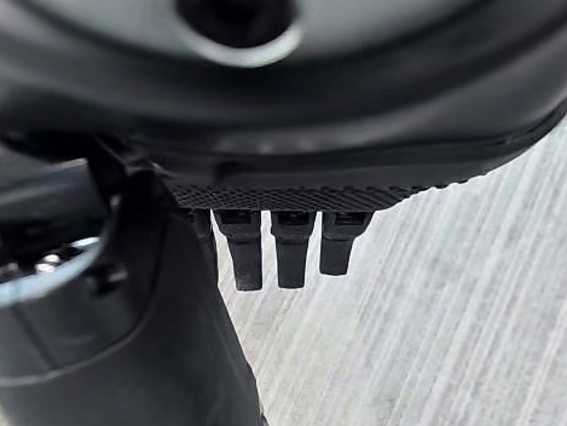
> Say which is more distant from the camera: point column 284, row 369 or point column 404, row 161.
point column 284, row 369
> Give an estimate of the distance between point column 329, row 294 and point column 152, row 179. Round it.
about 55 cm
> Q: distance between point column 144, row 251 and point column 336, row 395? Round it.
about 55 cm
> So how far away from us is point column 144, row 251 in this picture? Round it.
about 6 cm
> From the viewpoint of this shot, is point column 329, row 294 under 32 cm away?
nope
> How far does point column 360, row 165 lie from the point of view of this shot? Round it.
about 7 cm
